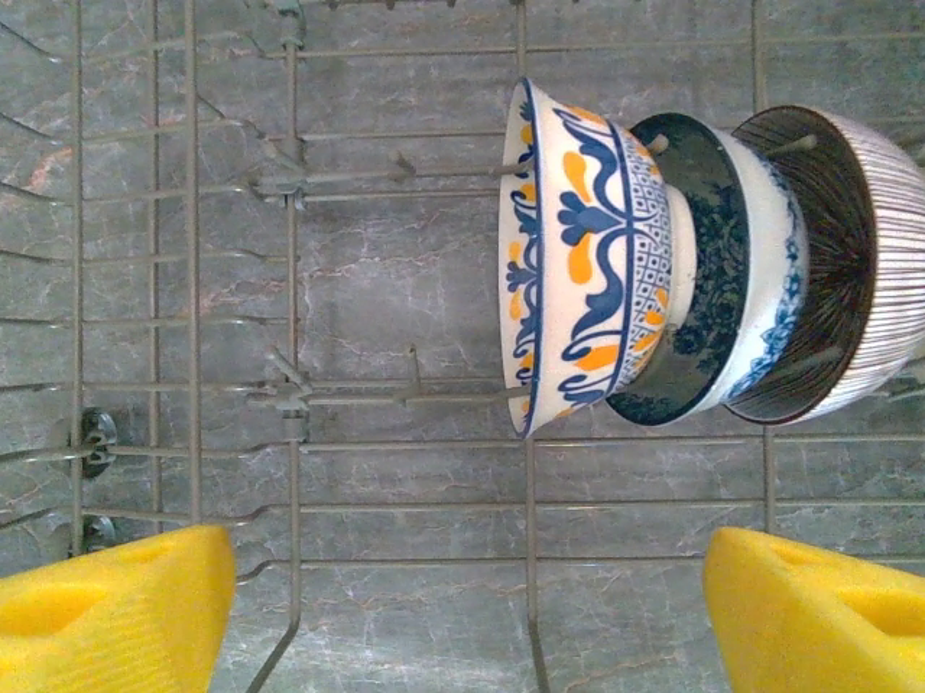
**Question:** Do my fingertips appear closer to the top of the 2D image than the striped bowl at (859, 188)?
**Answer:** No.

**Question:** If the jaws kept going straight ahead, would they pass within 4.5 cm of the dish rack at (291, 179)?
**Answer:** no

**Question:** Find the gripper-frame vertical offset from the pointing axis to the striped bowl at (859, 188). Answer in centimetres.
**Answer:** You'd move 4 cm up.

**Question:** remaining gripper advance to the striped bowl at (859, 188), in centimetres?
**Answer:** Approximately 9 cm.

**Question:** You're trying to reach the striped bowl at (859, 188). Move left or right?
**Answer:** Looks like right.

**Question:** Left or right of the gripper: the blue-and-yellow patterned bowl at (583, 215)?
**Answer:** Should be right.

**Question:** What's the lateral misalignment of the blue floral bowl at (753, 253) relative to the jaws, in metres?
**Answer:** Just about 0.08 m right.

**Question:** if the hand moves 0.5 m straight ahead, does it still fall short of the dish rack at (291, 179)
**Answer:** no

